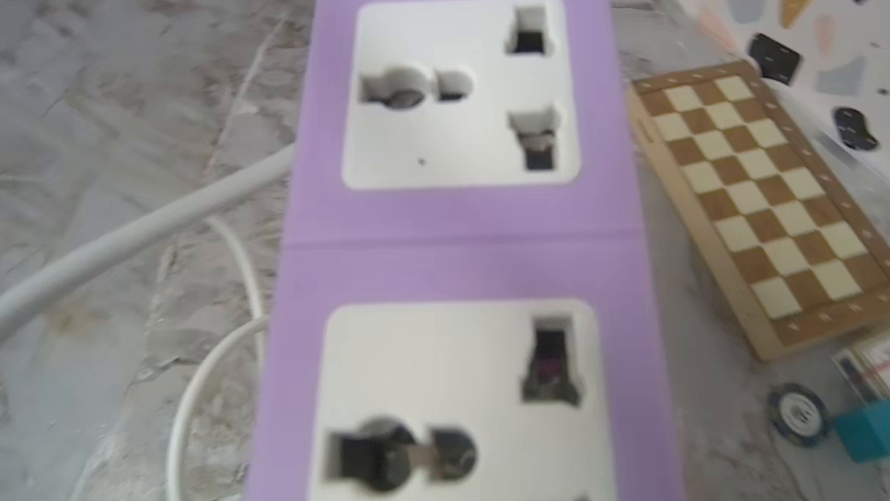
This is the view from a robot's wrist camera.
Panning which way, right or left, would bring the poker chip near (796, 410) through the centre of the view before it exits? right
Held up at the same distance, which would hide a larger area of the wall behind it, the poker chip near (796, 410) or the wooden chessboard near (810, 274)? the wooden chessboard
